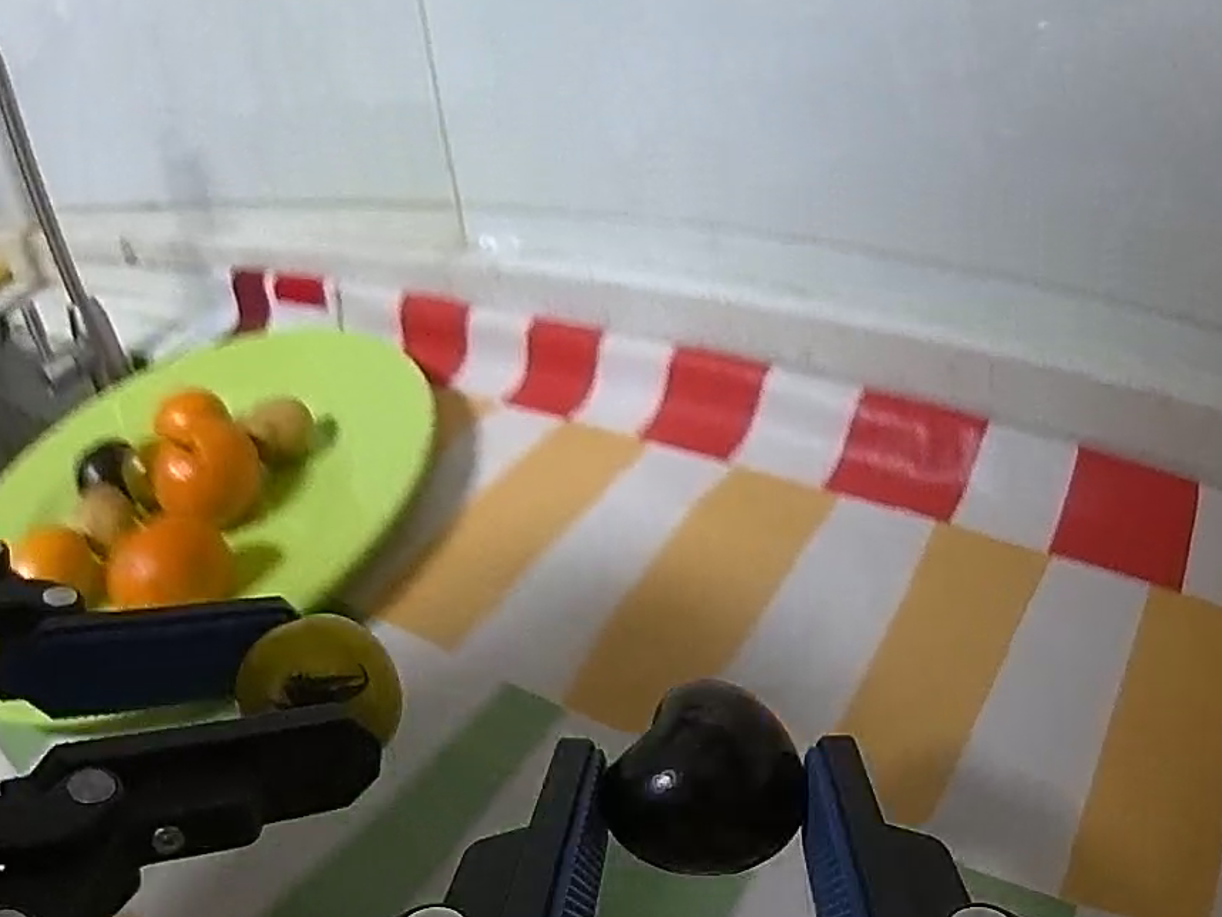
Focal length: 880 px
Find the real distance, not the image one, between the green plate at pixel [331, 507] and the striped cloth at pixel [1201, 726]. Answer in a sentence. The direct distance between the green plate at pixel [331, 507] and the striped cloth at pixel [1201, 726] works out to 0.269 meters.
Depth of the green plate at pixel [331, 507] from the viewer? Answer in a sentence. The green plate at pixel [331, 507] is at a depth of 0.273 meters.
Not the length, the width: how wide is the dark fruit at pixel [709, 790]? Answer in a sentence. Measured across, the dark fruit at pixel [709, 790] comes to 0.024 meters.
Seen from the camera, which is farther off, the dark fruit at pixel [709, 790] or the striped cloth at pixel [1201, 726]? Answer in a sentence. Comparing how far the dark fruit at pixel [709, 790] and the striped cloth at pixel [1201, 726] are from the camera, the farther is the striped cloth.
